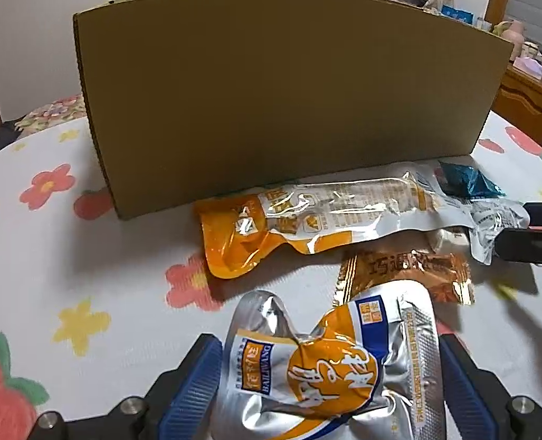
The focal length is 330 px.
### Distance of pixel x=283, y=30 from the lens?
~14.0 cm

### depth of pixel x=127, y=217
~18.4 cm

### How far into the scene is pixel x=336, y=324, counting from the camera?
~10.6 cm

### What distance is pixel x=85, y=325 from the camera at?
~13.1 cm

### Pixel x=394, y=198: more than 40 cm from the lens or not?
no

### Quick one: depth of pixel x=358, y=203?
~16.6 cm

### How far back from the lens is pixel x=333, y=102?
~18.1 cm

